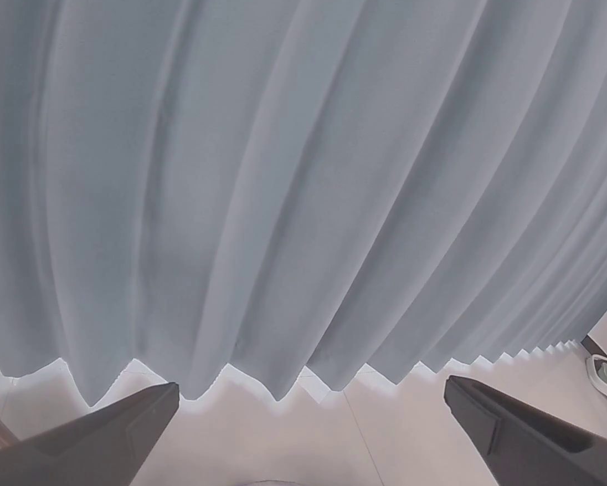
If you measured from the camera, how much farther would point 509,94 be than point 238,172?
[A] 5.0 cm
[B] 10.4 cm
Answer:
[A] 5.0 cm
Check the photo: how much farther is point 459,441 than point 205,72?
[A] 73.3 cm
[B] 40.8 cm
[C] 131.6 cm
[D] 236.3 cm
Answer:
[B] 40.8 cm
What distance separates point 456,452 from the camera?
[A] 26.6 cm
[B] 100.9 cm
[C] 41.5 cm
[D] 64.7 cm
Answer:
[D] 64.7 cm
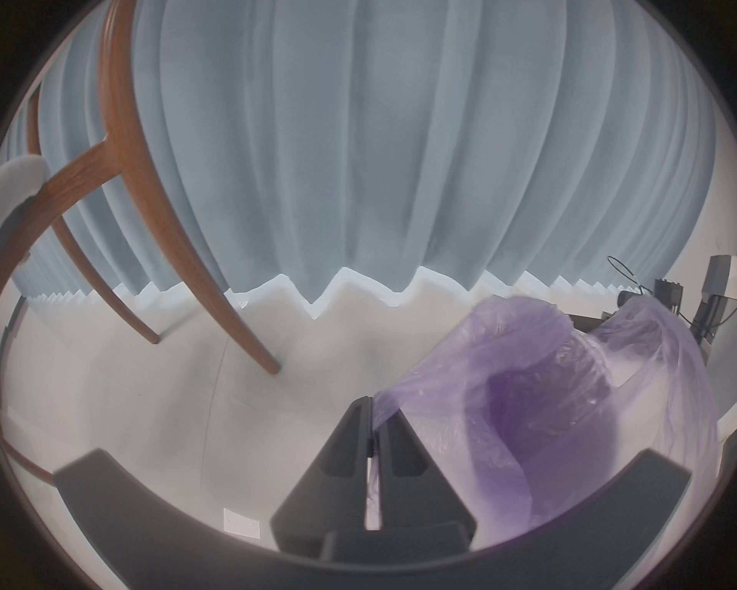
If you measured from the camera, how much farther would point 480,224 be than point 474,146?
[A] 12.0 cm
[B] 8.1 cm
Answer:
[B] 8.1 cm
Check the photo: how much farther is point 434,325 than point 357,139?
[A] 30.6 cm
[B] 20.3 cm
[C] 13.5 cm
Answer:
[B] 20.3 cm
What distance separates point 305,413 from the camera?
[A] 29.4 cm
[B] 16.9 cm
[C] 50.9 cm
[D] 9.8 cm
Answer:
[A] 29.4 cm
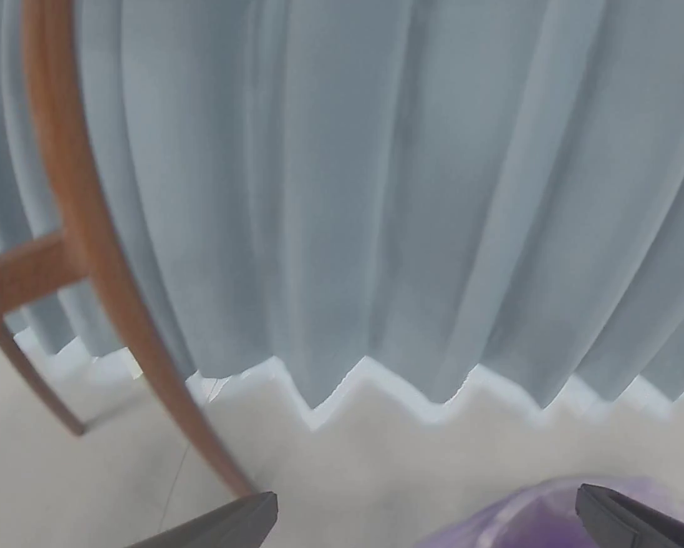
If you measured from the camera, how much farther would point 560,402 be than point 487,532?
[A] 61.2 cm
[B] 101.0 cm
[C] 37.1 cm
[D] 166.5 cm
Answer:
[C] 37.1 cm
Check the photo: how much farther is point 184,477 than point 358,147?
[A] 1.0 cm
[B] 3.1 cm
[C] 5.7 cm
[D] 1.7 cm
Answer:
[C] 5.7 cm
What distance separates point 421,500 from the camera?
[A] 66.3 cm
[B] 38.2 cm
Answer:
[B] 38.2 cm
